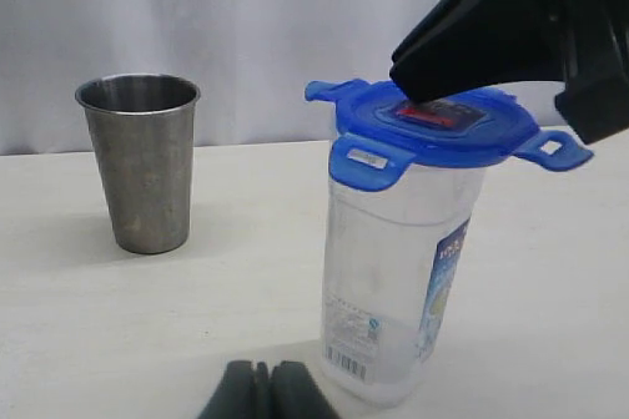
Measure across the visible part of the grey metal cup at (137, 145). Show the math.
True size ≈ 14.1 cm
Edges: (137, 75), (137, 252)
Apparent size = 252 - 75 = 177 px
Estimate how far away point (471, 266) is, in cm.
50.6
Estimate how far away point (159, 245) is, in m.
0.502
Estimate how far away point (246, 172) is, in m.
0.643
